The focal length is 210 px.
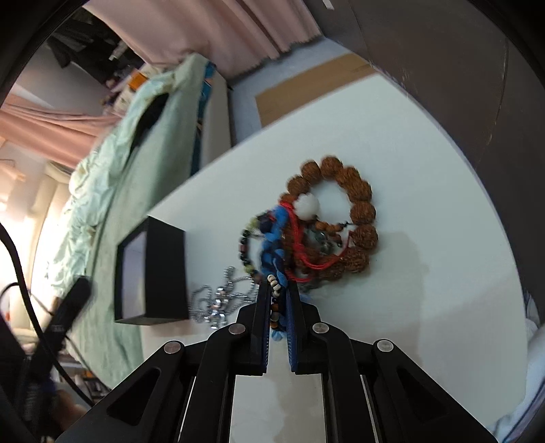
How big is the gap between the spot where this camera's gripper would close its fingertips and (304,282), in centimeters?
3.5

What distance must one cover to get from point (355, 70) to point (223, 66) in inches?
36.45

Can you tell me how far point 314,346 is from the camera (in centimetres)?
7.2

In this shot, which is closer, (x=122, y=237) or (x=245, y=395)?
(x=245, y=395)

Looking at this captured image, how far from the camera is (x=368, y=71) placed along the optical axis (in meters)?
0.72

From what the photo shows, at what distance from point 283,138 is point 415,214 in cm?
15.7

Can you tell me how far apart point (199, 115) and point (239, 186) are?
2.414 feet

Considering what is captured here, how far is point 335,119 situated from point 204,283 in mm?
220

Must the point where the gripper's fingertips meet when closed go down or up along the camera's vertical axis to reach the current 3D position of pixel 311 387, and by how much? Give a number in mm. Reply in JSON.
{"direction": "down", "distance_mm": 79}

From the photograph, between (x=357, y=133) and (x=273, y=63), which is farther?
(x=273, y=63)

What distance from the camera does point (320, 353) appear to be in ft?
0.23

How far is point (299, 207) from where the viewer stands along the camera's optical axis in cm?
14.3

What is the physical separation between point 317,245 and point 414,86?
0.84 metres

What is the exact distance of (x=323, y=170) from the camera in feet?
0.53

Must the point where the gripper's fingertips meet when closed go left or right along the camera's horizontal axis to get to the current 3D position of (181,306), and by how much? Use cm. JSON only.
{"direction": "left", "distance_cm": 10.5}

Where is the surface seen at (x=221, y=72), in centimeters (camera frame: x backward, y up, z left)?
(-114.9, 117.6, 38.9)

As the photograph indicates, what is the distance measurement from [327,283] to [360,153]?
0.368 ft

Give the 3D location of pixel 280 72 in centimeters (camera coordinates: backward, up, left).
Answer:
(-106.3, 105.6, -3.2)

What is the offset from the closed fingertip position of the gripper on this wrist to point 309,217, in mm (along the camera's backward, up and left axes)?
(-14, 48, -22)

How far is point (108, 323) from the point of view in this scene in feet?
1.10

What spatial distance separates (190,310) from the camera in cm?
21.2

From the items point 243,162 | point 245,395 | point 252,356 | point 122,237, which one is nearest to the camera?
point 252,356

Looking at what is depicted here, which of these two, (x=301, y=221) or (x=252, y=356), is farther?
(x=301, y=221)

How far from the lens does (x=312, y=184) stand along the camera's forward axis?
17.2 cm

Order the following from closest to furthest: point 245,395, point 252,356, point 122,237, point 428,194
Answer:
1. point 252,356
2. point 428,194
3. point 245,395
4. point 122,237

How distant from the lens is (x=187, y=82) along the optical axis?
686 mm

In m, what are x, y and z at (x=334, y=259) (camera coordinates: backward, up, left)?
(-0.133, -0.016, -0.038)
